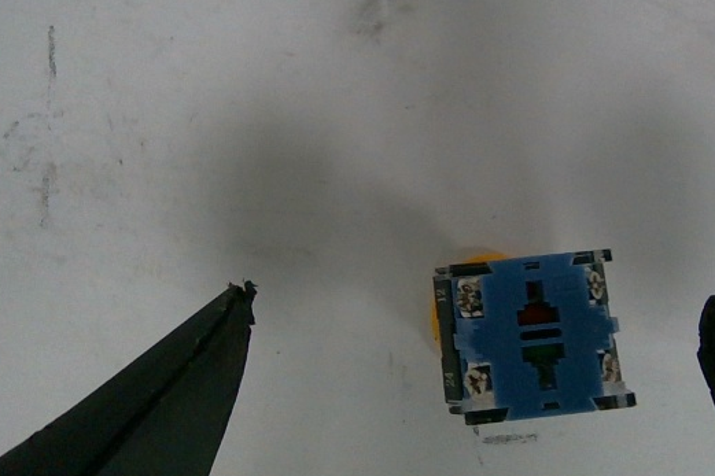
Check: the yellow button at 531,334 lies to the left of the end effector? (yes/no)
No.
